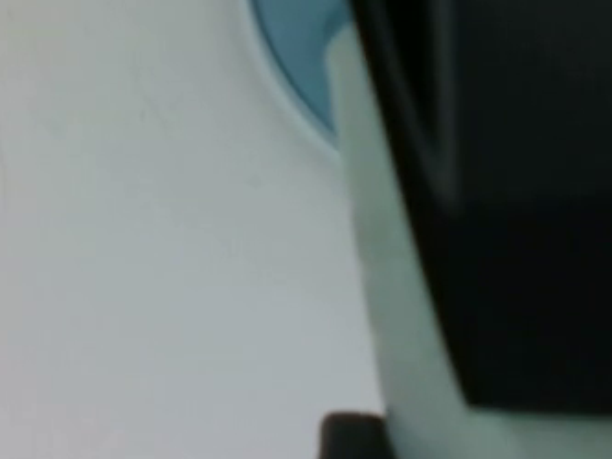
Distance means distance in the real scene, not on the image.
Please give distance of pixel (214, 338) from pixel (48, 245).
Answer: Approximately 6.2 cm.
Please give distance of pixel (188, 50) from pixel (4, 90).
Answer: Approximately 7.1 cm.
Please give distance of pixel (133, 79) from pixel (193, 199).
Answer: Approximately 5.0 cm.
